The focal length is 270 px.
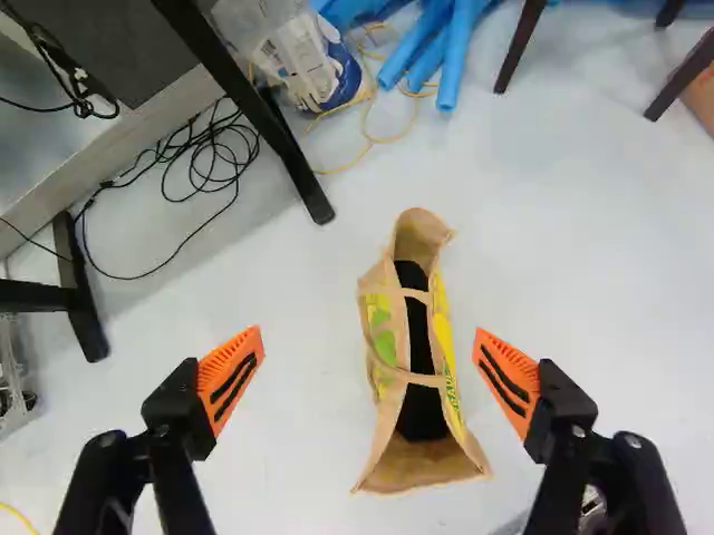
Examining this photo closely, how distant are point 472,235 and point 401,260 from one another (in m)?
0.226

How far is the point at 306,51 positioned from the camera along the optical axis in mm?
692

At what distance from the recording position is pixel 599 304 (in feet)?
2.249

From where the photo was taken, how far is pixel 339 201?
0.833 m

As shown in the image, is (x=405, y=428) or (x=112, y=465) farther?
(x=405, y=428)

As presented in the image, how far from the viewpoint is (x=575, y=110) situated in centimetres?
76.5

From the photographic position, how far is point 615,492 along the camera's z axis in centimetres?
9.8

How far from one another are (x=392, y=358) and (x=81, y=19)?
1087 mm

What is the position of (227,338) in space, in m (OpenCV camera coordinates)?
(-0.436, 0.186, 0.824)

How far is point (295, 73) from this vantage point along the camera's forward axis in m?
0.735

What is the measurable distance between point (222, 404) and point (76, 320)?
1.149m

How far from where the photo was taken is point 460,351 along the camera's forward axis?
719mm

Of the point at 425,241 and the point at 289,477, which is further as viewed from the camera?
the point at 289,477

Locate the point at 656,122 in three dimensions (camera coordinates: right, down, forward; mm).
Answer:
(824, -447, 726)

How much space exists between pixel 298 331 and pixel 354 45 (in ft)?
3.168

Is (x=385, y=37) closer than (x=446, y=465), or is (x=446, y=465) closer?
(x=446, y=465)

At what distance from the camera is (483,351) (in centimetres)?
16.7
